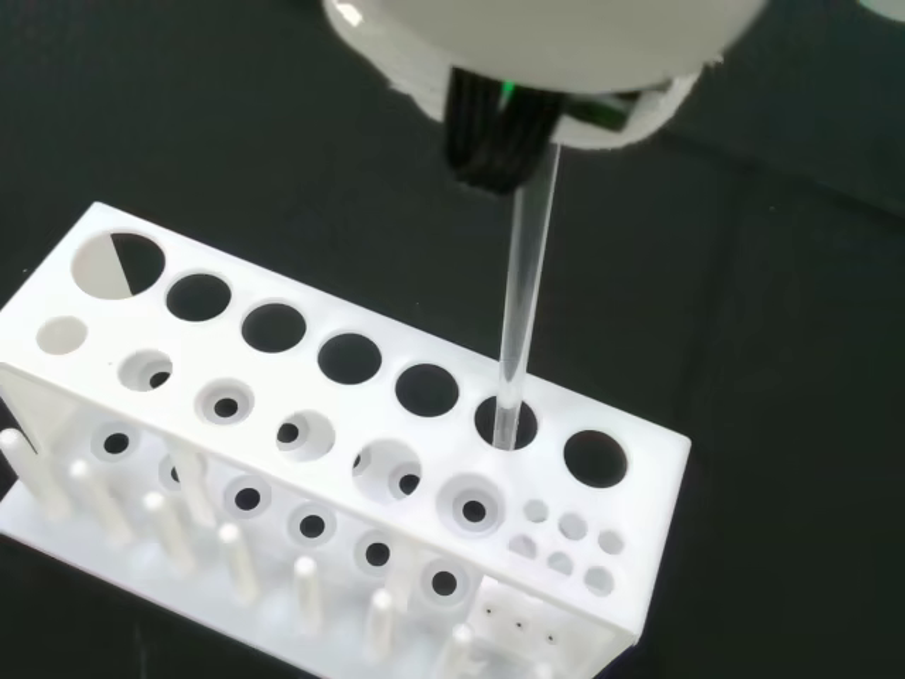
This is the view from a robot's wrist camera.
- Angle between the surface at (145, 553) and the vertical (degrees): 79
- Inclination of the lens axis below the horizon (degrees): 57
